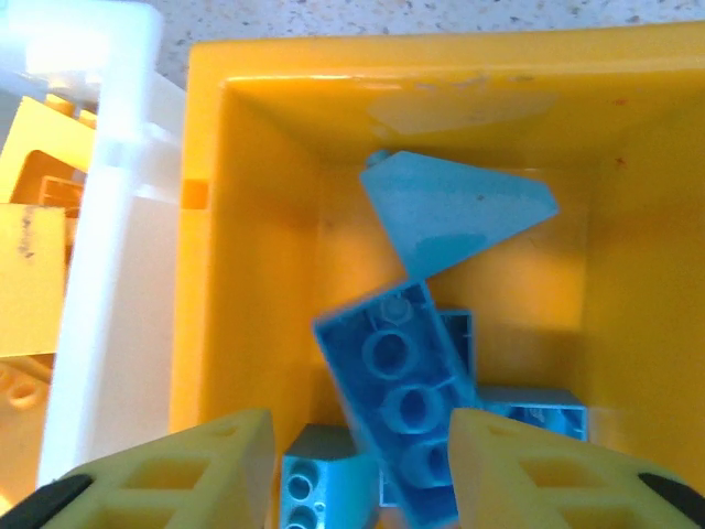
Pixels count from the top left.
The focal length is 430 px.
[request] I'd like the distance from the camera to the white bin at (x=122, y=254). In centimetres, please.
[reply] 10.5 centimetres.
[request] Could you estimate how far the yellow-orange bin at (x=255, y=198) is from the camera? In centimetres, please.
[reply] 11.2 centimetres.
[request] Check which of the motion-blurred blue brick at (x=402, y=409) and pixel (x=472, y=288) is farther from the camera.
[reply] Pixel (x=472, y=288).
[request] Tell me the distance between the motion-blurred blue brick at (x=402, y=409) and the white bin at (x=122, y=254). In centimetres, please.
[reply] 8.9 centimetres.
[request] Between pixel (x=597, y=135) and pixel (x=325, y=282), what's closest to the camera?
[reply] Pixel (x=597, y=135).
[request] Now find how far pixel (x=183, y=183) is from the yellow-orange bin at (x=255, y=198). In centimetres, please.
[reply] 2.0 centimetres.
